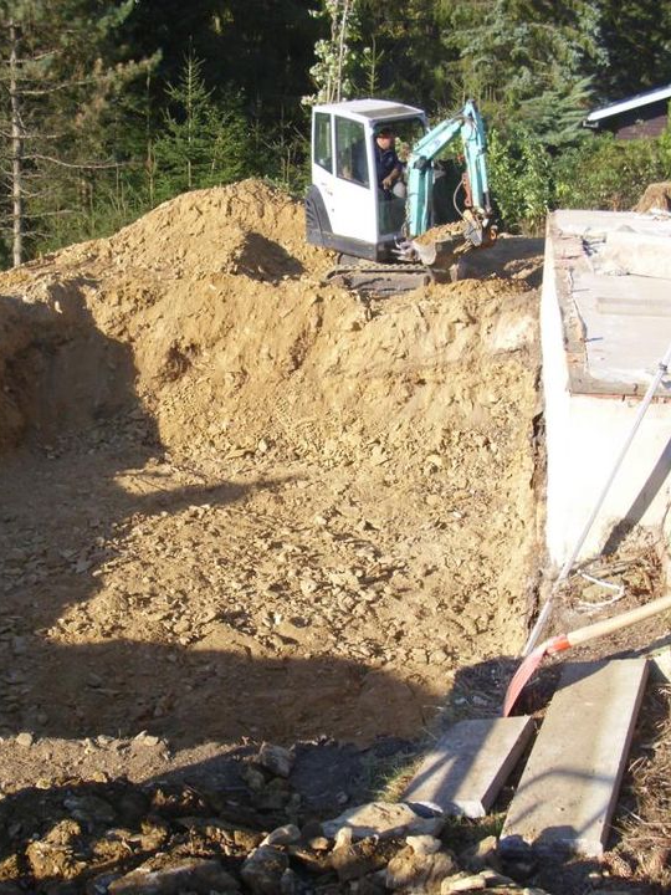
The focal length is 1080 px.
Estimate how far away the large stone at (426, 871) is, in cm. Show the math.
Edge pixels: (387, 865), (457, 872)
True span ≈ 28.0 cm
Apparent span = √((457 − 387)² + (872 − 865)²) = 70 px
Depth = focal length × true span ÷ apparent span = 1080 × 28.0 ÷ 70 = 432.0 cm
